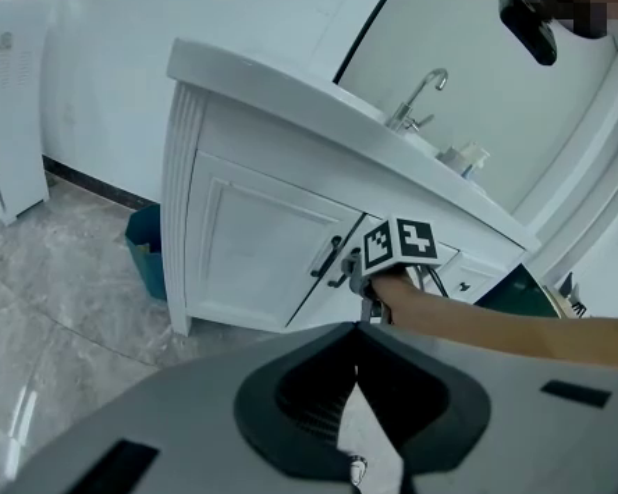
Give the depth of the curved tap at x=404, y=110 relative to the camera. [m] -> approximately 0.559 meters
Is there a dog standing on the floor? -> No, there is no dog.
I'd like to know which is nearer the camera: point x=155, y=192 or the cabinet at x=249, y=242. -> the cabinet at x=249, y=242
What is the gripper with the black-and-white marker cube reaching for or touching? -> It is at a dark handle on the white cabinet door.
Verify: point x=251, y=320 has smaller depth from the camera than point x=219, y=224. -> no
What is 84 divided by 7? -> 12
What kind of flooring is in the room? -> Shiny grey, marble-look floor
